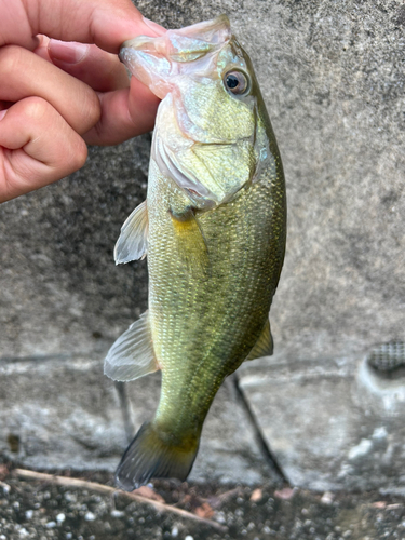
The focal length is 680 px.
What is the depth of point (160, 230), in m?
0.364
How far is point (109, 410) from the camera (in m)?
0.545
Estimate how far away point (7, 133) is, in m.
0.336
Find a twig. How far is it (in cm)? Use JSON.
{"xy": [115, 490], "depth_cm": 55.6}
